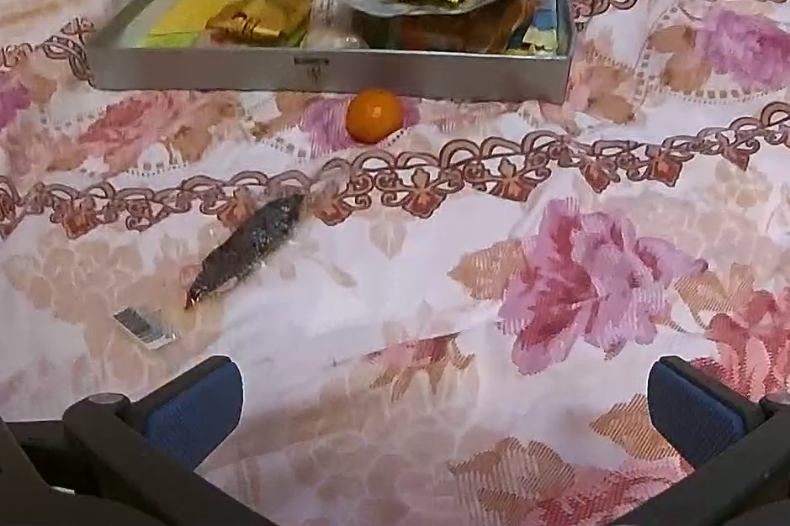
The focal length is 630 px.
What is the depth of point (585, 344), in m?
0.243
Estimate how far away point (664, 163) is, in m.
0.351
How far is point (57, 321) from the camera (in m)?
0.247
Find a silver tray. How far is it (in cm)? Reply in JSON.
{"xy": [320, 70], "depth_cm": 39.5}
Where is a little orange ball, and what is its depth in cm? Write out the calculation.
Location: (373, 115)
Edges: (345, 117), (408, 117)
Size in the image = 408 - 345 = 63 px
Real size ≈ 3.7 cm
Distance = focal length · real size / size in the image = 630 · 3.7 / 63 = 37.0 cm
